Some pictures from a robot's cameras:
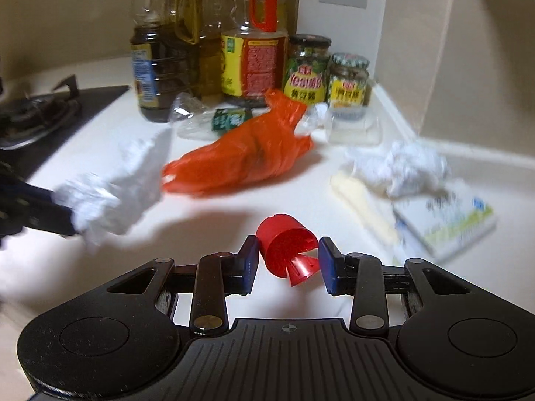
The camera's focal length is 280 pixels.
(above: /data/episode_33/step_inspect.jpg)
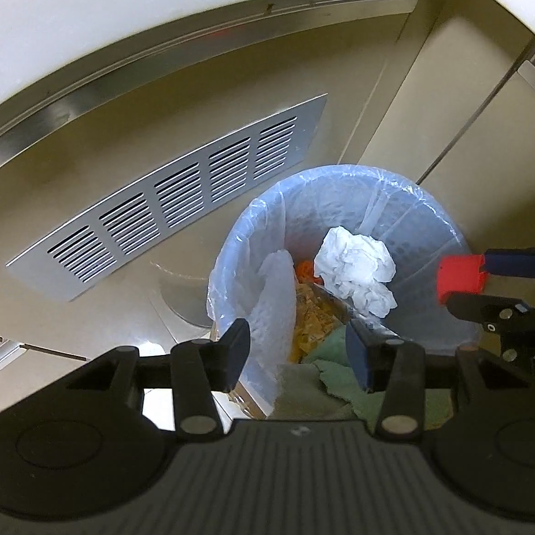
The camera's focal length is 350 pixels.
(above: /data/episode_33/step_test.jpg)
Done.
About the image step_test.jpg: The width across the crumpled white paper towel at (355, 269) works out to 9.0 centimetres.
